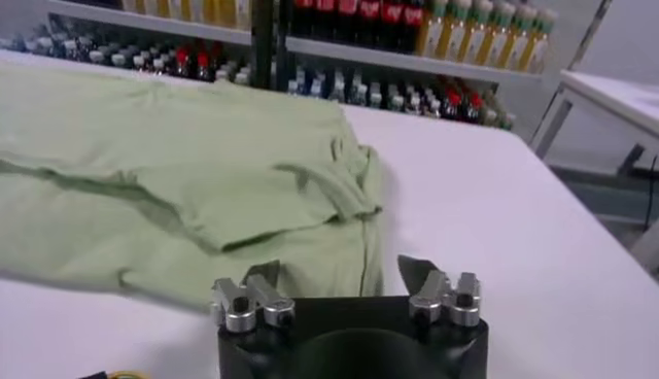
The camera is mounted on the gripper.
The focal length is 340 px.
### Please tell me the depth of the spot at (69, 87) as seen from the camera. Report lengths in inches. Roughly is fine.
roughly 17 in

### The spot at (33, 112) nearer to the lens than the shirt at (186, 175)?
nope

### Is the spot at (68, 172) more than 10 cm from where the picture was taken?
yep

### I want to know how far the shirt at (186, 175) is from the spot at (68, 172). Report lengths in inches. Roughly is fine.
roughly 4 in

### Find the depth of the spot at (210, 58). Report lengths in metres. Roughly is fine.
roughly 1.21 m

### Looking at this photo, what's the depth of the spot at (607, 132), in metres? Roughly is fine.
roughly 1.90 m

